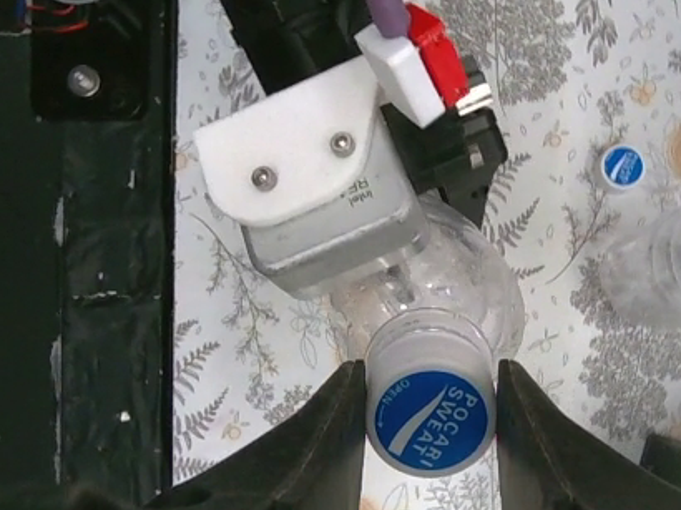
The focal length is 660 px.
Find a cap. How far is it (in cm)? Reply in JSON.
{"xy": [622, 165], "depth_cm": 40.7}
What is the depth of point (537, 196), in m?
0.419
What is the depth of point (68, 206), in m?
0.410
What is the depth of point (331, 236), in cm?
15.1
